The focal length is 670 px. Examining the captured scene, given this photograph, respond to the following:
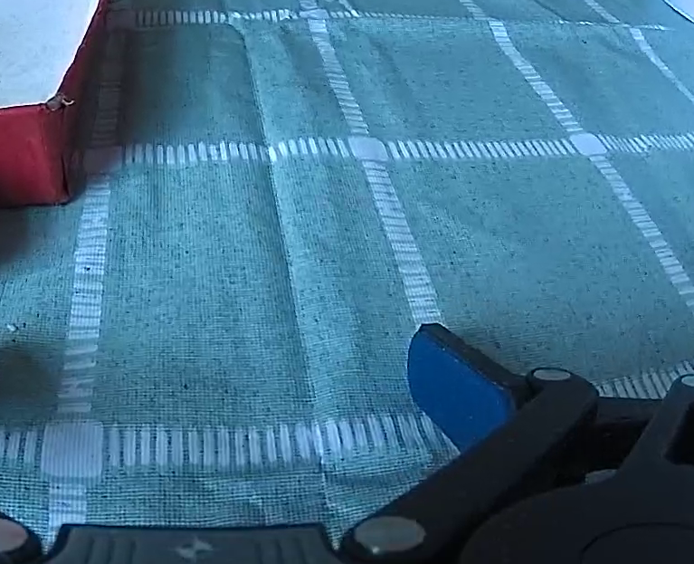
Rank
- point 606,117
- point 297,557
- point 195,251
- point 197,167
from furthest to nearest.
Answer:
1. point 606,117
2. point 197,167
3. point 195,251
4. point 297,557

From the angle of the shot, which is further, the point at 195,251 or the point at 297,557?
the point at 195,251

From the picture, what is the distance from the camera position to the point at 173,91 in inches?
9.31

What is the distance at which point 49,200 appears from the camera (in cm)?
18.3

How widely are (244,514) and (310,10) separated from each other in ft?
0.79

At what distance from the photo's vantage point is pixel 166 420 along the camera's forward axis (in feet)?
0.47

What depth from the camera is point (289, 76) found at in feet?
0.83

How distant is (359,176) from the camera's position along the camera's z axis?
215 mm

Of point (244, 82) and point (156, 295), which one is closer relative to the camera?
point (156, 295)

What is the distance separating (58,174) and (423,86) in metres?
0.15

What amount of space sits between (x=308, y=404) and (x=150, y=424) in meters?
0.04

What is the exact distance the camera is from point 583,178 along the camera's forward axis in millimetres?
232

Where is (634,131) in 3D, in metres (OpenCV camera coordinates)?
(0.123, -0.057, 0.261)

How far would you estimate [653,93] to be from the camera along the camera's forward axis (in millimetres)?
290

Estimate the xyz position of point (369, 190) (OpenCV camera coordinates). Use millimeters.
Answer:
(7, -28, 211)

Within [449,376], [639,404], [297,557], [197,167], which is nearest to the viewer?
[297,557]

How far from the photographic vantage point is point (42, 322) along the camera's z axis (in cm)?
15.6

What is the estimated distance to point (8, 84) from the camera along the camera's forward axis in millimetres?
225

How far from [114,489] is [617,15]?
36.1cm

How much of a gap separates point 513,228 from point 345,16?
146mm

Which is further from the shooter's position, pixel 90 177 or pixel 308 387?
pixel 90 177

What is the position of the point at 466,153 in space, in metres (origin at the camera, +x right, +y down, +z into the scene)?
(0.043, -0.044, 0.234)

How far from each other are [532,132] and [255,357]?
148mm
